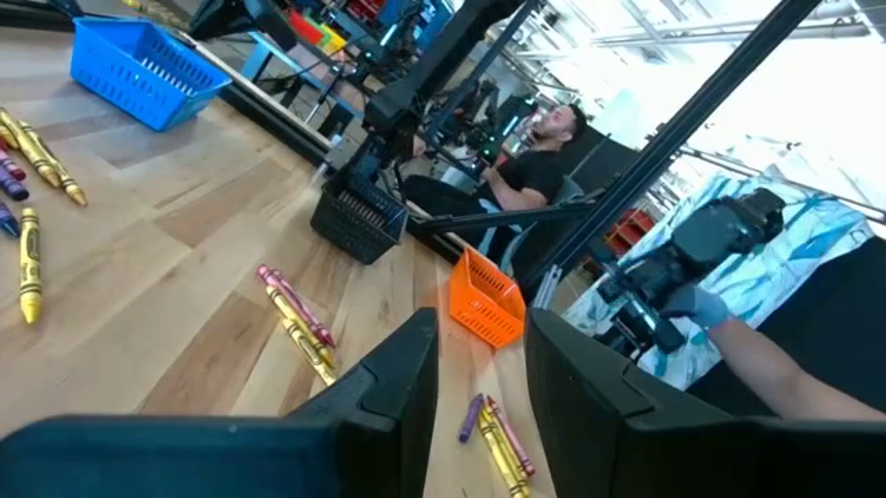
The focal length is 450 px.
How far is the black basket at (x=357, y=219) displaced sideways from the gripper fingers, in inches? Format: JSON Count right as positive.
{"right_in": -5}
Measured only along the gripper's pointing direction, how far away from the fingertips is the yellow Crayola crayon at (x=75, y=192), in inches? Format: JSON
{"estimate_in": 9}
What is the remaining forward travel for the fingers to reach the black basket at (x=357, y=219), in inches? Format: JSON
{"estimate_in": 16}
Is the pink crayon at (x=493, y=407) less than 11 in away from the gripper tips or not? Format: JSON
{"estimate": false}
